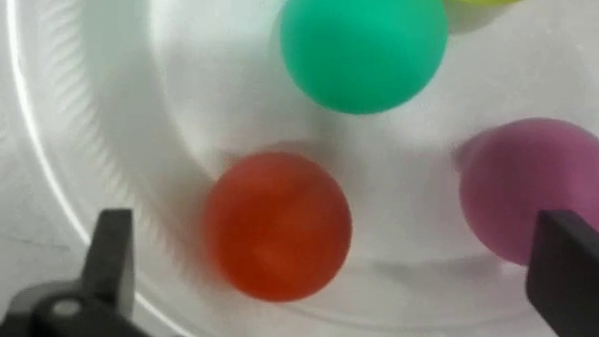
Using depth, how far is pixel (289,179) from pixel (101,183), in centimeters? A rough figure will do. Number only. 5
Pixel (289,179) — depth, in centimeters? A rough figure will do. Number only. 19
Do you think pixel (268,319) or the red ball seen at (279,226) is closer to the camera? red ball seen at (279,226)
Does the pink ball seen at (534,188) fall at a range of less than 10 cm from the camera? no
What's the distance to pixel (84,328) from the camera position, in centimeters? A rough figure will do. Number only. 11
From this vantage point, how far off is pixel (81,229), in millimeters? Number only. 192
